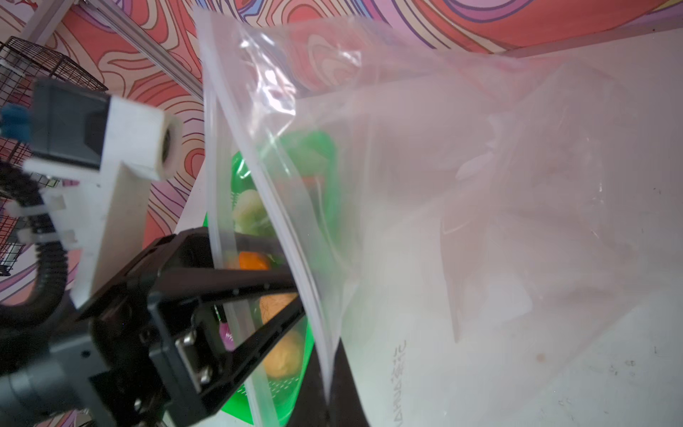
Distance between point (184, 280) and point (552, 358) please
Measure in cm. Spell it out.
thirty-four centimetres
Find which of point (382, 26) and point (81, 27) lies farther from the camera.
point (81, 27)
Which is the closer of the two, point (598, 343) or point (205, 279)?
point (205, 279)
What is the distance between the camera and point (502, 406)? Measure in cm. Spell it out.
twenty-four centimetres
At what distance from the camera does point (552, 358) appear? Measure in cm. Spell it out.
twenty-four centimetres
Q: distance between point (382, 26) and point (81, 27)? Measure in cm. Spell it out.
sixty-six centimetres
